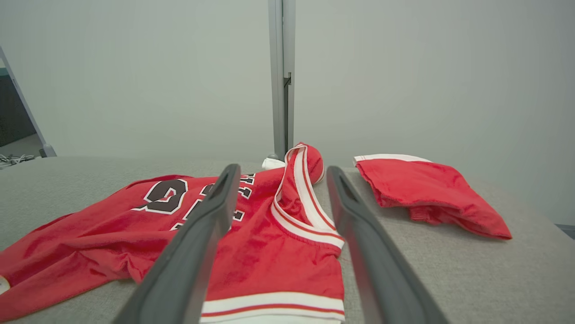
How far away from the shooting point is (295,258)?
0.714ft

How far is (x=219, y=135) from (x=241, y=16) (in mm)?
349

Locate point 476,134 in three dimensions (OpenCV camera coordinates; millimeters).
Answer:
(543, -71, 603)

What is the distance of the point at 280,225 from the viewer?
256 mm

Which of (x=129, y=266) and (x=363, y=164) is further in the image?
(x=363, y=164)

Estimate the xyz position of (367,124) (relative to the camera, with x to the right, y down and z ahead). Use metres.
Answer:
(0.239, -0.101, 0.638)

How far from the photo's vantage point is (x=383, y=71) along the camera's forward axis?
56.8 centimetres

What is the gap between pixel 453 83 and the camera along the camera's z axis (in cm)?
55.6

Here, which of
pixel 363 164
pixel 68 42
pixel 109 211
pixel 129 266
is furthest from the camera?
pixel 68 42

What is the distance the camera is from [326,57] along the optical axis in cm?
57.3

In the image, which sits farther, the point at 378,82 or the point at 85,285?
the point at 378,82

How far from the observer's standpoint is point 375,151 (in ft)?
2.200

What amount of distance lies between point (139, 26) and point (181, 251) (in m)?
0.777

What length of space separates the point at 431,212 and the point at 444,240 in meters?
0.034

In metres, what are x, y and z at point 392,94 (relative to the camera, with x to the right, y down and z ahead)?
(0.291, -0.176, 0.590)

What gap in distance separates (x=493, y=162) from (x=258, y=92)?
729 mm

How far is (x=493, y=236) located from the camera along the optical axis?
0.245 m

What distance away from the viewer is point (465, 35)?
505 millimetres

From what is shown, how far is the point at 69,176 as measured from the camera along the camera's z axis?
0.395 m

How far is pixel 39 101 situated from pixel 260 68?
859 mm

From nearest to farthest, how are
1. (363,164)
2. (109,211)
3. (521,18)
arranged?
(109,211), (363,164), (521,18)

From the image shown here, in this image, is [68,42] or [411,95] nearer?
[411,95]

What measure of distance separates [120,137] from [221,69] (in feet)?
1.571
